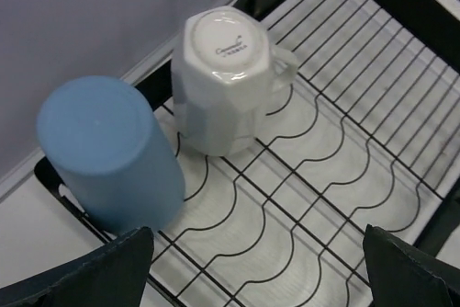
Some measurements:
- With sorted(objs, key=lambda o: -o.x), would the light blue cup appear before or after a detection at the image's centre column?
- After
- If the light blue cup were shoved to the left across the picture, would it head toward the middle or the edge?
- The edge
- To slide the dish rack at (388, 133) toward the centre of the photo, which side of it should I push, left or right?
- Right
